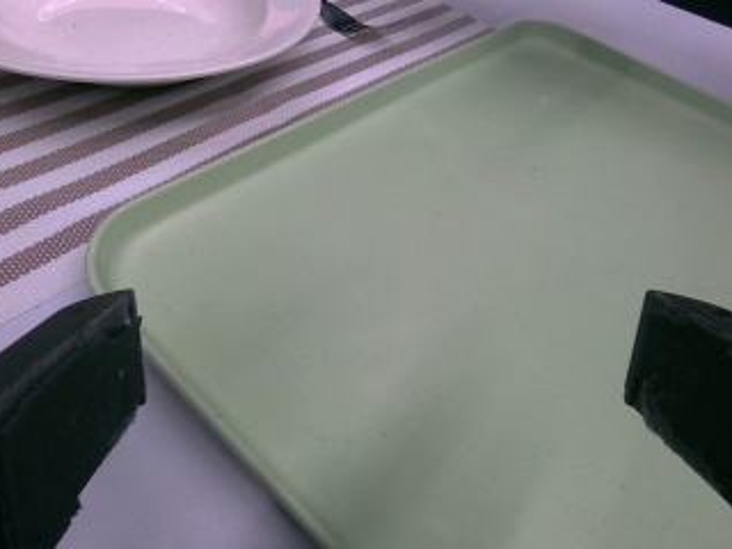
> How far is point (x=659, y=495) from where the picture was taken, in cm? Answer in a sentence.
I'd estimate 16.7 centimeters.
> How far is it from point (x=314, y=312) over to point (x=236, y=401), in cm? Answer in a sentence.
It comes to 4.5 centimeters.
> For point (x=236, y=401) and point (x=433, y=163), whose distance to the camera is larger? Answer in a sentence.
Point (x=433, y=163), it's more distant.
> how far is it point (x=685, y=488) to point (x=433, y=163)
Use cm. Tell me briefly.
17.2 centimeters or so.
